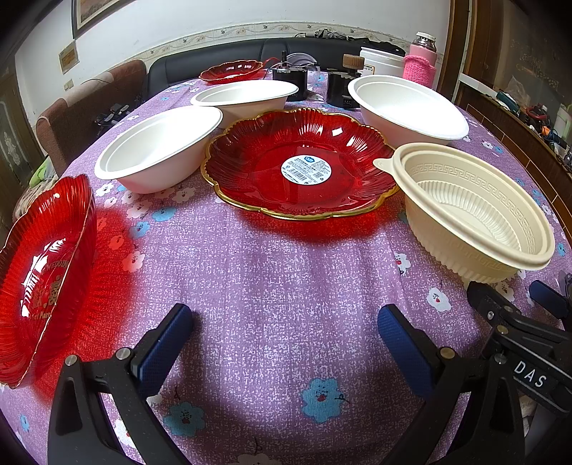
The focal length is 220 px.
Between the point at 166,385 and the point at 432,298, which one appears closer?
the point at 166,385

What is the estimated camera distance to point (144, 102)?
106.8 centimetres

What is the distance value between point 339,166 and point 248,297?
134 millimetres

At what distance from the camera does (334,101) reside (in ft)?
0.921

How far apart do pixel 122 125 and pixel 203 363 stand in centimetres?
44.7

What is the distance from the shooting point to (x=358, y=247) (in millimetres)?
133

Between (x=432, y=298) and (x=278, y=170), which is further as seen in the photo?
(x=278, y=170)

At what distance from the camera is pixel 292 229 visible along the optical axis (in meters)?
0.144

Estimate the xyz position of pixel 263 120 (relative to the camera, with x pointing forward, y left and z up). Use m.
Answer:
(0.192, 0.022, 0.118)

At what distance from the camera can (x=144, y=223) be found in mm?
149

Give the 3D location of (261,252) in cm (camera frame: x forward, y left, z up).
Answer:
(13.3, 1.5, -0.7)

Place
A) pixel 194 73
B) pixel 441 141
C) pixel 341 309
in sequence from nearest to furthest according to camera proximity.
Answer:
pixel 341 309, pixel 441 141, pixel 194 73

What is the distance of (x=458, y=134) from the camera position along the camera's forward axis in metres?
0.148

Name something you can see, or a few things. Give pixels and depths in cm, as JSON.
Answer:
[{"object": "purple flowered tablecloth", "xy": [272, 286], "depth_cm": 12.0}, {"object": "red gold-rimmed plate", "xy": [304, 165], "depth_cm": 18.2}]

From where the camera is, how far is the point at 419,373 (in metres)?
0.058

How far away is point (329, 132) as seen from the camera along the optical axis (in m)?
0.195

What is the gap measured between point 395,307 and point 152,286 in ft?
0.458

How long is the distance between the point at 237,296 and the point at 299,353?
0.045 m
